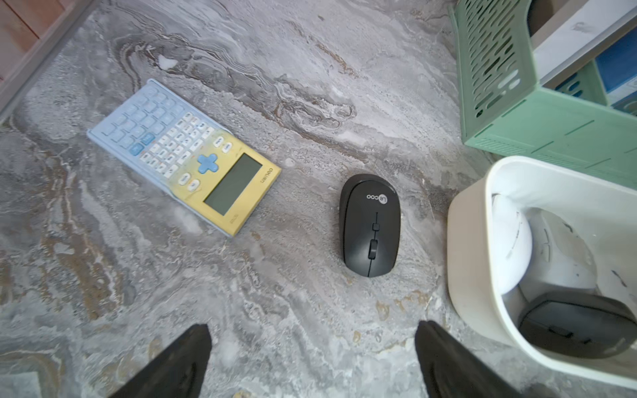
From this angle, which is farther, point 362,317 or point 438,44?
point 438,44

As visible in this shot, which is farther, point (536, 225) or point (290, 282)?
point (536, 225)

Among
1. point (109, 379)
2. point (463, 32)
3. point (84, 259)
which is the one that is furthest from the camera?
point (463, 32)

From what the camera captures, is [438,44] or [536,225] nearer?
[536,225]

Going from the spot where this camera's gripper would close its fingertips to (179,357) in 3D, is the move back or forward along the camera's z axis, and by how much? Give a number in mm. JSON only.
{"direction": "back", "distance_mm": 22}

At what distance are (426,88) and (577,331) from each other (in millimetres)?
287

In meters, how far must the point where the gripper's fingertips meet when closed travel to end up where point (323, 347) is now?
0.119

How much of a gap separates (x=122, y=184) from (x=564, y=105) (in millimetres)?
427

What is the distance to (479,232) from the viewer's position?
19.5 centimetres

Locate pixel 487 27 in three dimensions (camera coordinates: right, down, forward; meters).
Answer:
(0.226, -0.213, 0.289)

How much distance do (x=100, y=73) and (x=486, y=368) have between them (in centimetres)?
37.0

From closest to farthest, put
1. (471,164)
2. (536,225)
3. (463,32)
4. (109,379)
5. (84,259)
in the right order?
(109,379)
(84,259)
(536,225)
(471,164)
(463,32)

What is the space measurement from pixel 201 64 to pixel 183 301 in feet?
0.795

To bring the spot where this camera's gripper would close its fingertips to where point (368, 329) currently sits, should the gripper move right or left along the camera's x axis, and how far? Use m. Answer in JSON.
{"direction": "right", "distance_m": 0.051}

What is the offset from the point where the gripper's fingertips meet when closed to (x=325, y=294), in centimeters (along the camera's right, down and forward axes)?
(1.2, 2.8, 11.2)

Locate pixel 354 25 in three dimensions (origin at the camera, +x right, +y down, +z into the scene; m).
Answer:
(0.061, -0.242, 0.324)

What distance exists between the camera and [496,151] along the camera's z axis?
28.8cm

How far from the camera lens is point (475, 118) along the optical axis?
0.905 ft

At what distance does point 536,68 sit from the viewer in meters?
0.215

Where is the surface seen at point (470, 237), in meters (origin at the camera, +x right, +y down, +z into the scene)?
(0.144, 0.029, 0.204)

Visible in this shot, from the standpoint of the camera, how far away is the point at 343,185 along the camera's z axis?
0.801 ft

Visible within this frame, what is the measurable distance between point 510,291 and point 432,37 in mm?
344

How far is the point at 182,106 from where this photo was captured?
0.735ft

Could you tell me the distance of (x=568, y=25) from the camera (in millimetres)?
200

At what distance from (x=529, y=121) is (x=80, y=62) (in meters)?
0.484

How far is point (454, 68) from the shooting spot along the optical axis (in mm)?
330

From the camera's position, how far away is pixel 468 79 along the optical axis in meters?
0.302
